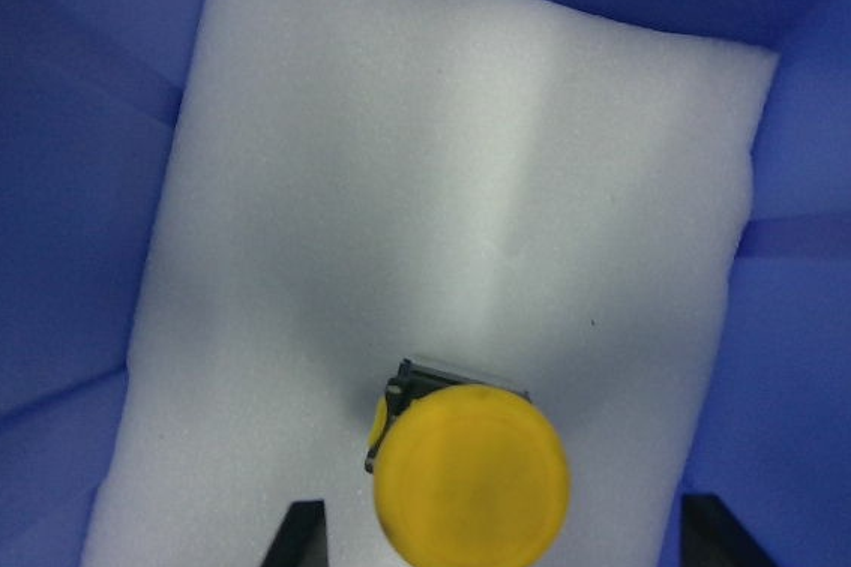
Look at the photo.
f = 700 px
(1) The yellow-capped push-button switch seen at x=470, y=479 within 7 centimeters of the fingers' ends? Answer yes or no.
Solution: yes
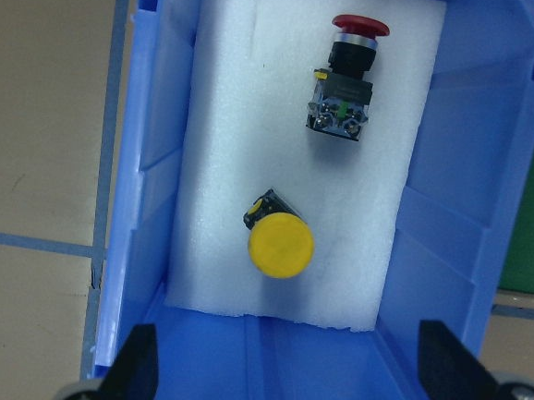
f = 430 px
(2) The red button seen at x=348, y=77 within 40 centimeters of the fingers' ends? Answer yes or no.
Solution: yes
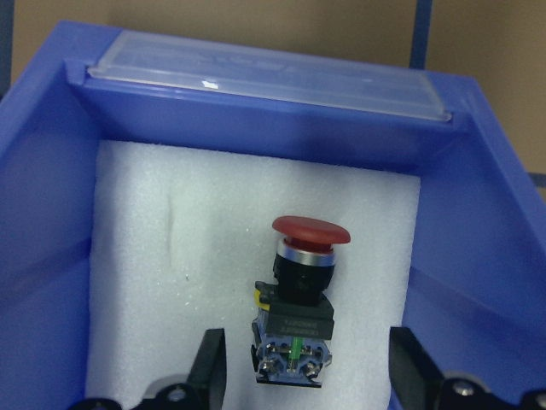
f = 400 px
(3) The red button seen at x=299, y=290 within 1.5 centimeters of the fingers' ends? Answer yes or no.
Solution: no
